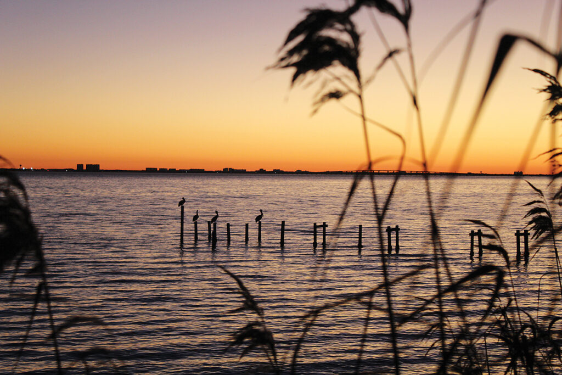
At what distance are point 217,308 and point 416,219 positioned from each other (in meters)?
45.8

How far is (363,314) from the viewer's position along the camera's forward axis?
17.5 meters

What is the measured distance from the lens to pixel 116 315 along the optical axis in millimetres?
16750

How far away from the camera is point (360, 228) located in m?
32.2

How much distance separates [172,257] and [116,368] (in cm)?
2822

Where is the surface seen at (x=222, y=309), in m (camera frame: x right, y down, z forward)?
(-2.27, 4.75, 17.53)

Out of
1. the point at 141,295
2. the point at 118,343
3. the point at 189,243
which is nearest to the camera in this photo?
the point at 118,343

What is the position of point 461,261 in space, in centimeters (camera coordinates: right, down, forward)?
(1147, 471, 2875)

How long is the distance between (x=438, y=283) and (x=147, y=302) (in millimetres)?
18251

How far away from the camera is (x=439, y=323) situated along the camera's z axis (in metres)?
2.56

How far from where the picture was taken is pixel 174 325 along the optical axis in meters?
15.7

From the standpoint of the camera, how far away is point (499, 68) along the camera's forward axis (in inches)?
34.6

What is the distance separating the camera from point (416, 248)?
34781mm

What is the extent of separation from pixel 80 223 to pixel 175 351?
4107 centimetres

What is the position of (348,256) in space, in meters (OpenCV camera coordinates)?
(4.56, 4.69, 30.62)

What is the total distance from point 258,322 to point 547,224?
14.2ft

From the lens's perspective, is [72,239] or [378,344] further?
[72,239]

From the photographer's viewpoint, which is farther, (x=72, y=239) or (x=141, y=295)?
(x=72, y=239)

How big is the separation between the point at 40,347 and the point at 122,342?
2460mm

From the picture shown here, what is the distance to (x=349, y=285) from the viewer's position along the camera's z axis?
853 inches

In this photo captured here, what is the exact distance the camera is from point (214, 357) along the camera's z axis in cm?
1290

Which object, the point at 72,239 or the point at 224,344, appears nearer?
the point at 224,344

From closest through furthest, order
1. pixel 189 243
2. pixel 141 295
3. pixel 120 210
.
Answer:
pixel 141 295, pixel 189 243, pixel 120 210
